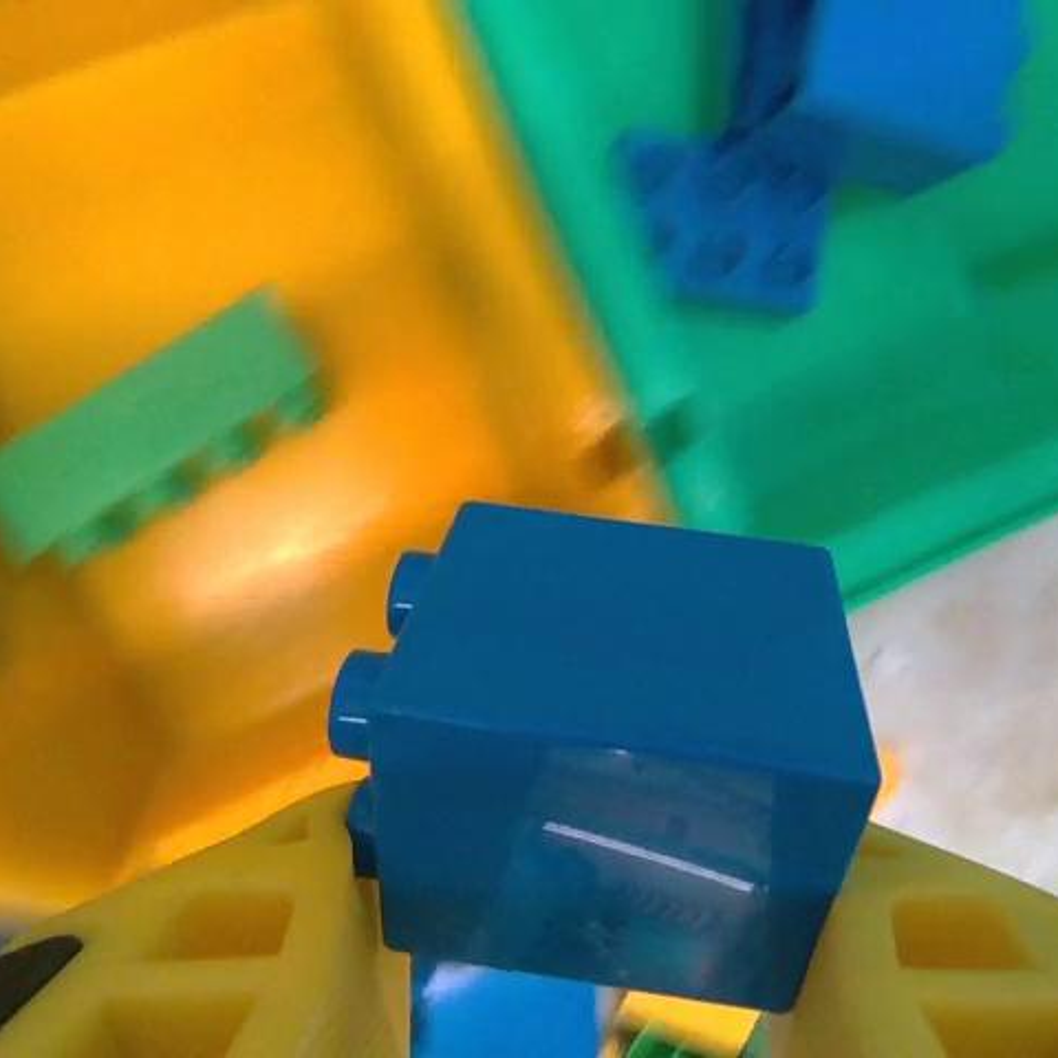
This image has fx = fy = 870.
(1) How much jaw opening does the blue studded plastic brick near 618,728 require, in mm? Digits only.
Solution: 43
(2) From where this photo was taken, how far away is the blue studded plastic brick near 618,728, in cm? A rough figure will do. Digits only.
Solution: 6
